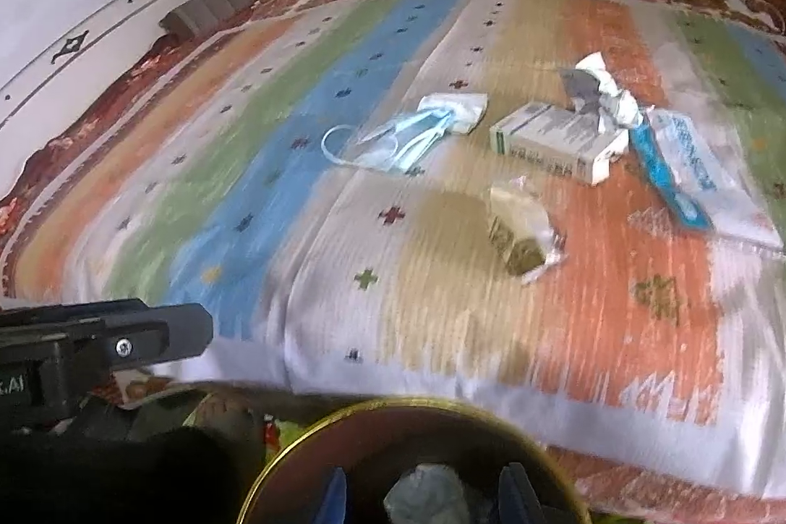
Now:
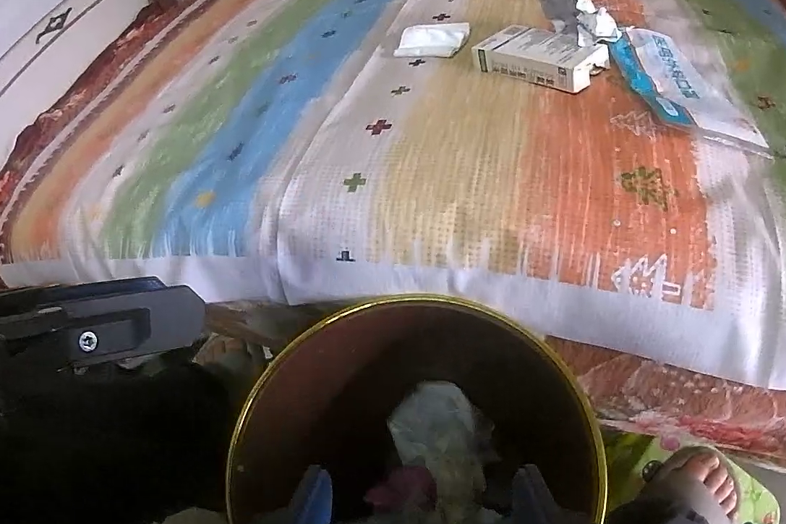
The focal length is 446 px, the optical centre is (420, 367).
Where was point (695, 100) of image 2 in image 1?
[713, 194]
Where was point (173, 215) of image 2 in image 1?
[178, 286]
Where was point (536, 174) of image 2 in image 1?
[551, 282]
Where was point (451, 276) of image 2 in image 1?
[460, 384]
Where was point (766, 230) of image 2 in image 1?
[775, 340]
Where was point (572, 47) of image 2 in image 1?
[592, 133]
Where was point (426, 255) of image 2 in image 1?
[436, 362]
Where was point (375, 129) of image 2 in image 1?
[388, 217]
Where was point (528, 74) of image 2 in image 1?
[546, 161]
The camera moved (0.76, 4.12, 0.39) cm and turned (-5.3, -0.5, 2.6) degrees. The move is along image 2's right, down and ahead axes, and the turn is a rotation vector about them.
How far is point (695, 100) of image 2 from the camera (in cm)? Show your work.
Match in image 1: (713, 194)
Lens distortion: too large to triangulate
Estimated depth: about 26.4 cm
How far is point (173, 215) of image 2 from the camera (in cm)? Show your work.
Match in image 1: (178, 286)
Lens distortion: too large to triangulate
Estimated depth: about 33.1 cm
